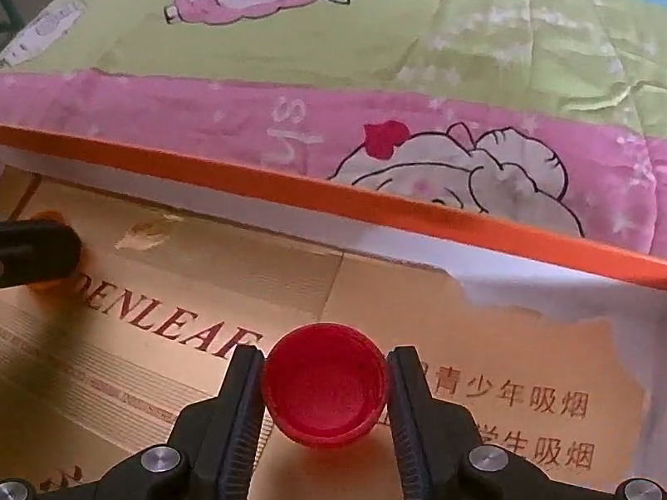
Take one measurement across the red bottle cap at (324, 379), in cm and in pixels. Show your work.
Actual span: about 2.9 cm
Edges: (324, 323), (324, 447)
Span in pixels = 447 - 323 = 124 px
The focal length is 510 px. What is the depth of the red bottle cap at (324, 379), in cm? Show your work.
Depth = focal length * actual span / span in pixels = 510 * 2.9 / 124 = 11.9 cm
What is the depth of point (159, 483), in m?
0.067
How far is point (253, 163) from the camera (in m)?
0.198
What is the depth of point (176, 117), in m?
0.220
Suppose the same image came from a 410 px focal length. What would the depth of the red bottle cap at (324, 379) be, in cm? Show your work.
Depth = focal length * actual span / span in pixels = 410 * 2.9 / 124 = 9.6 cm
